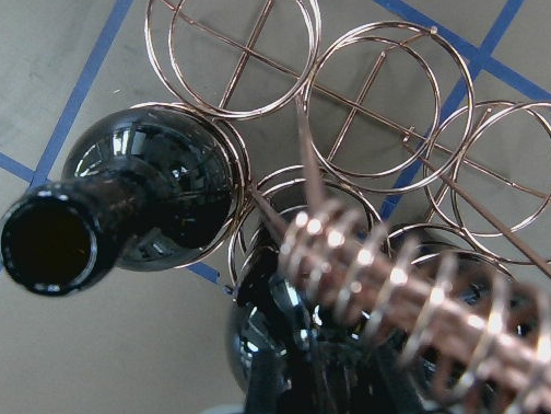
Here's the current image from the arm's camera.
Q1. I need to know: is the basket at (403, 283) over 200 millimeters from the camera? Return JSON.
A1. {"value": false}

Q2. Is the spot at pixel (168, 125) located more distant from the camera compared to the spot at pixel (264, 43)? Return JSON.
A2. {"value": false}

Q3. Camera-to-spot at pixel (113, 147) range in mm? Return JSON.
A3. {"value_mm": 203}

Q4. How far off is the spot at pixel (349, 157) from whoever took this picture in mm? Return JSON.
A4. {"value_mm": 370}

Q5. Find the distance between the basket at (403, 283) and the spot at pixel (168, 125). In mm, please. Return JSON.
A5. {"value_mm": 113}

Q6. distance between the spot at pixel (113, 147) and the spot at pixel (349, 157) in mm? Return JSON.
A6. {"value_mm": 206}

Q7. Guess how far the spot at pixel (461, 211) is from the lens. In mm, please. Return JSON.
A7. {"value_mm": 375}

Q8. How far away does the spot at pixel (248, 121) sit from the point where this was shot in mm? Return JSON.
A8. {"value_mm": 368}

